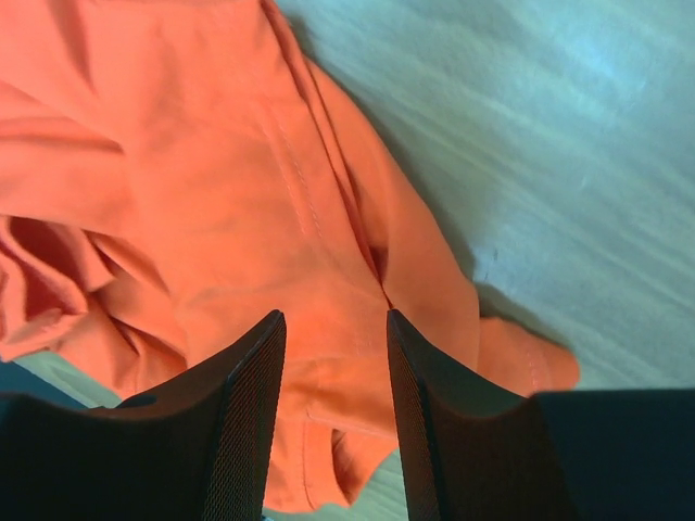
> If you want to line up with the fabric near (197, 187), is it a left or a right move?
Pretty sure it's left.
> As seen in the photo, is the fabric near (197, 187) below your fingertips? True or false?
False.
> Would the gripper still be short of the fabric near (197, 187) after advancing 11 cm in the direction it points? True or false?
false
